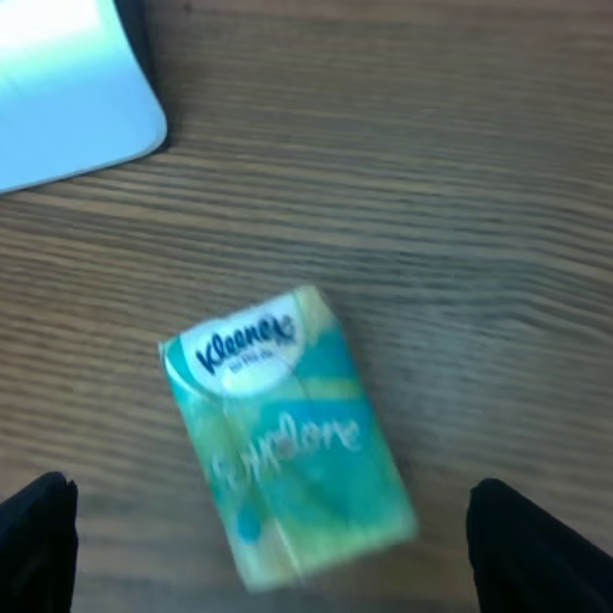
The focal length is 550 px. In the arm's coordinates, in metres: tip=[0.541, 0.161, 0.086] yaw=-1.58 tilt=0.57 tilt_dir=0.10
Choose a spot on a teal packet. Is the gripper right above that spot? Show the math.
Teal packet: at (293, 452)
Going straight down, the gripper lands at: (300, 460)
Offset right in the image ≈ -0.002 m
Offset up in the image ≈ 0.002 m
Image right, in the arm's axes = (cos(yaw), sin(yaw)) = (cos(-1.58), sin(-1.58)) = (-0.009, -1.000)
Image up, in the arm's axes = (-sin(yaw), cos(yaw)) = (1.000, -0.009)
Move = offset right × image right + offset up × image up = -0.002 × (-0.009, -1.000) + 0.002 × (1.000, -0.009) = (0.002, 0.002) m
New position = tip + move = (0.541, 0.161) + (0.002, 0.002) = (0.543, 0.163) m
Length of the move = √(0.002² + 0.002²) = 0.003 m
Lined up (within 0.02 m)? 0.003 < 0.02, so yes
